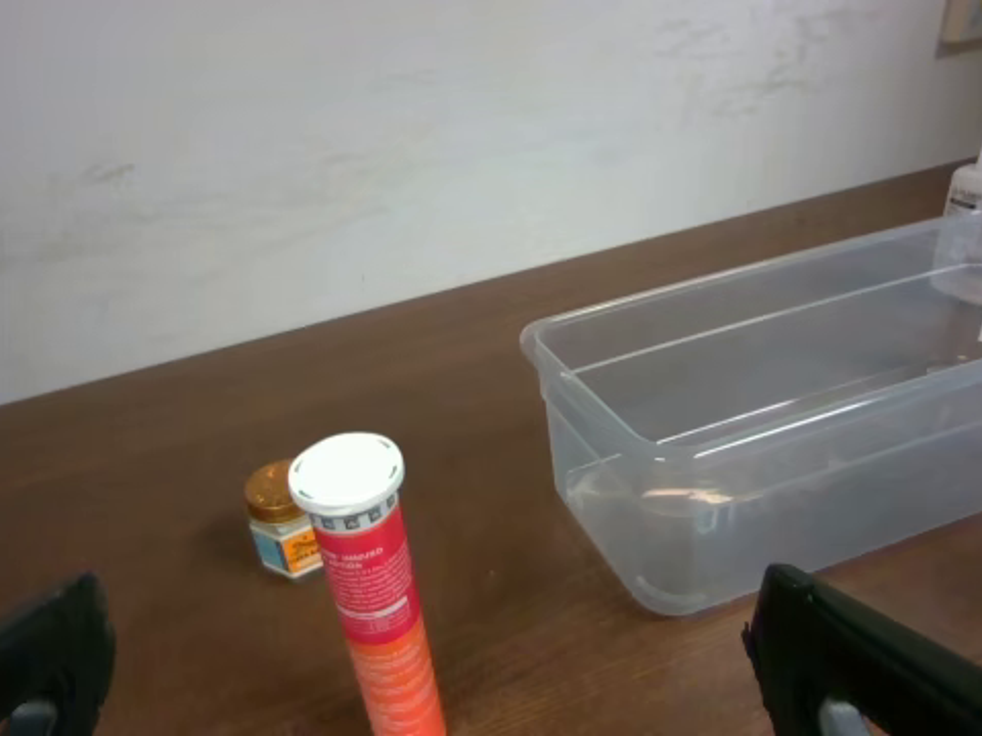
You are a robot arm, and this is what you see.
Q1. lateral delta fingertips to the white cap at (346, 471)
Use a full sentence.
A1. The side offset from the fingertips to the white cap at (346, 471) works out to 2.4 cm left.

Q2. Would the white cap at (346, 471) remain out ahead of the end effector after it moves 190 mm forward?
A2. no

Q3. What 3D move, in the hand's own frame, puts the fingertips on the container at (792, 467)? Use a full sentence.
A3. In the end effector's own frame, reaching the container at (792, 467) takes a move of 13.6 cm right, 7.2 cm down and 13.9 cm forward.

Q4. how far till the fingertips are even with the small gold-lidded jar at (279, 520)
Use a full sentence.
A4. Counting only the direction the gripper points, the small gold-lidded jar at (279, 520) is ahead of the jaw tips by 19.3 cm.

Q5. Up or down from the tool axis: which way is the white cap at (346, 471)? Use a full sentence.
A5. To aim directly at the white cap at (346, 471), the end effector must shift, in its own frame, down.

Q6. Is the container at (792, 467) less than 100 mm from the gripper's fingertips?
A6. no

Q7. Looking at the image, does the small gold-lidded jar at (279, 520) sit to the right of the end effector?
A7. no

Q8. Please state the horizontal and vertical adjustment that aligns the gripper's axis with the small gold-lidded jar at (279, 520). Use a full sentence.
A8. The in-plane displacement from the gripper axis to the small gold-lidded jar at (279, 520) amounts to 7.8 cm left and 14.1 cm down.

